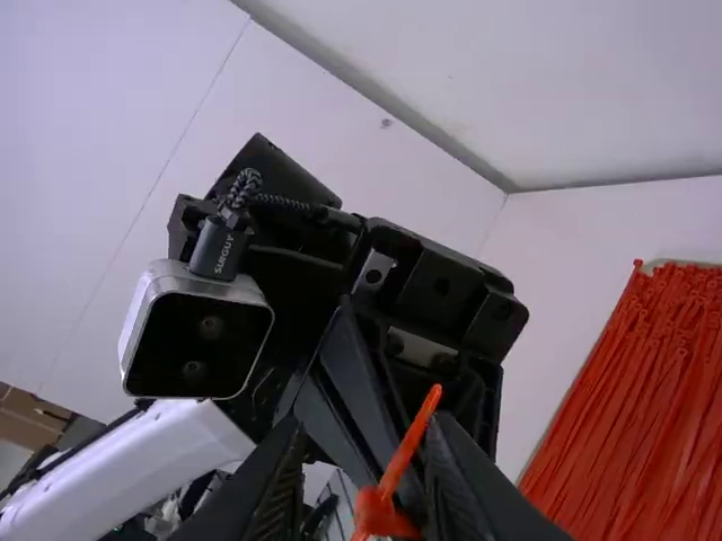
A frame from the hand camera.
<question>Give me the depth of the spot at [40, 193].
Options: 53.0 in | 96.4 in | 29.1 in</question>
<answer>29.1 in</answer>
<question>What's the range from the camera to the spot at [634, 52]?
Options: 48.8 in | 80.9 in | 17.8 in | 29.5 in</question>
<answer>17.8 in</answer>
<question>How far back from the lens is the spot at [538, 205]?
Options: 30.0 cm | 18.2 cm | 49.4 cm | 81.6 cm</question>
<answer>81.6 cm</answer>
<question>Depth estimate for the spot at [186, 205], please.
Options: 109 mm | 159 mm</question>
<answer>159 mm</answer>
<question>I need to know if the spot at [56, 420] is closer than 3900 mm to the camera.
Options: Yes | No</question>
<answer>Yes</answer>
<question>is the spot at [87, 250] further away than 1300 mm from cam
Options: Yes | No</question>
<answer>No</answer>
